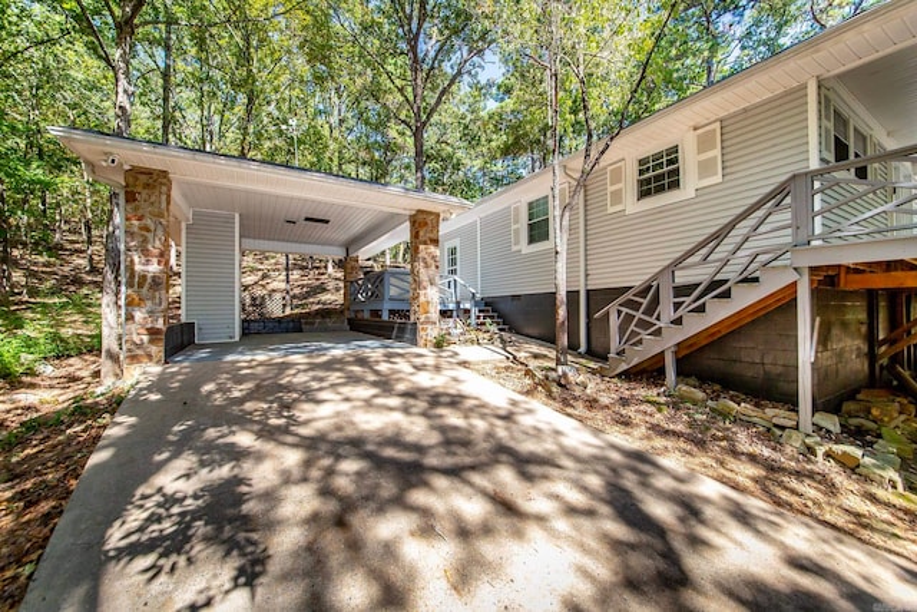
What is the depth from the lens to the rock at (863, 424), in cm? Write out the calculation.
Edge pixels: (845, 420), (878, 427)
Real size parallel to the image plane ≈ 41.8 cm
Size in the image = √((878 - 845)² + (427 - 420)²) = 34 px
Focal length ≈ 360 px
Distance from the camera = focal length · real size / size in the image = 360 · 41.8 / 34 = 442.6 cm
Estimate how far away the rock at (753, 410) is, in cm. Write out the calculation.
Edge pixels: (736, 407), (771, 417)
Real size parallel to the image plane ≈ 43.3 cm
Size in the image = √((771 - 736)² + (417 - 407)²) = 36 px
Distance from the camera = focal length · real size / size in the image = 360 · 43.3 / 36 = 433.0 cm
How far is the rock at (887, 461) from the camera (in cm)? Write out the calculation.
Edge pixels: (869, 453), (900, 466)
Real size parallel to the image plane ≈ 33.3 cm
Size in the image = √((900 - 869)² + (466 - 453)²) = 34 px
Distance from the camera = focal length · real size / size in the image = 360 · 33.3 / 34 = 352.6 cm
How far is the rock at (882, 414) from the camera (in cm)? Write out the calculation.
Edge pixels: (869, 412), (899, 412)
Real size parallel to the image plane ≈ 38.6 cm
Size in the image = 899 - 869 = 30 px
Distance from the camera = focal length · real size / size in the image = 360 · 38.6 / 30 = 463.2 cm
